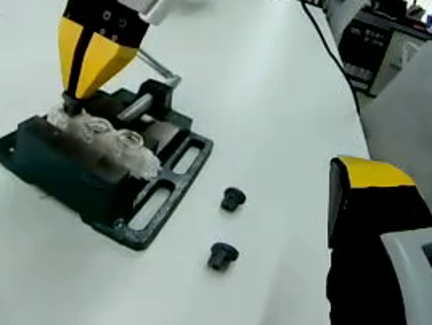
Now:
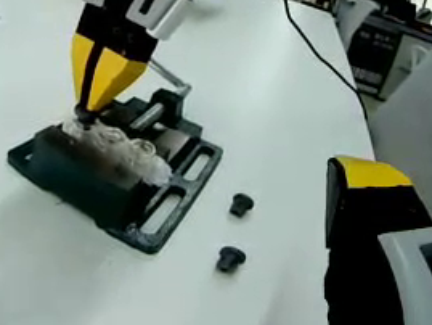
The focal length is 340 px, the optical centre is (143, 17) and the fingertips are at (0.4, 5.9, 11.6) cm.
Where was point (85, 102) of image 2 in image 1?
[74, 89]
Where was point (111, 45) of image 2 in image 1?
[101, 30]
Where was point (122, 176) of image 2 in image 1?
[109, 168]
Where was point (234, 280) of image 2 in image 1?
[227, 277]
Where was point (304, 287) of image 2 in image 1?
[299, 285]
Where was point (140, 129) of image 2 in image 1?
[127, 120]
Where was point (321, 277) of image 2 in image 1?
[324, 277]
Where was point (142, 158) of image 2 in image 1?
[129, 150]
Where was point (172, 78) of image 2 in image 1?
[161, 69]
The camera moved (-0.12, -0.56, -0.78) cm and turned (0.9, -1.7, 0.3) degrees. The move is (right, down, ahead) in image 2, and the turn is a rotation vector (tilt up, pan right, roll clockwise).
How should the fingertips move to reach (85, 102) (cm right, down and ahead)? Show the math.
Match in image 1: (74, 89)
Lens distortion: small
With the camera's turn undone = (74, 89) rotated by (-0.9, 1.7, -0.3) degrees = (85, 95)
Disparity in y = 95 - 102 = -7 px, too small to triangulate
Estimated depth ≈ 22.9 cm
Right of the camera ≈ -4.0 cm
Down from the camera ≈ 5.9 cm
Offset = (right, down, depth) - fingertips = (-4.0, 5.9, 22.9) - (0.4, 5.9, 11.6) = (-4.4, 0.0, 11.3) cm
Would closing now pinch that exact spot? no
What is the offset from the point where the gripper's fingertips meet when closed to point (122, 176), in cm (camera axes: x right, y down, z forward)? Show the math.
Match in image 1: (109, 168)
Lens distortion: too large to triangulate
Estimated depth ≈ 20.4 cm
Right of the camera ≈ -1.4 cm
Down from the camera ≈ 10.3 cm
Offset = (right, down, depth) - fingertips = (-1.4, 10.3, 20.4) - (0.4, 5.9, 11.6) = (-1.8, 4.4, 8.8) cm
Would closing now pinch that exact spot? no
